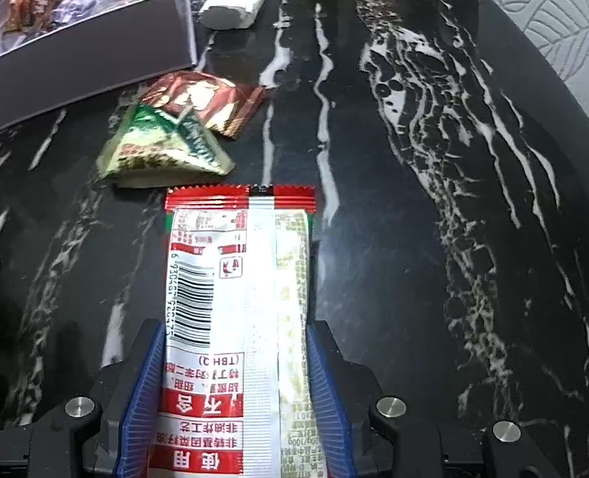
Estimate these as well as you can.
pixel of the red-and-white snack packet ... (x=238, y=366)
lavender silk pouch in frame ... No.
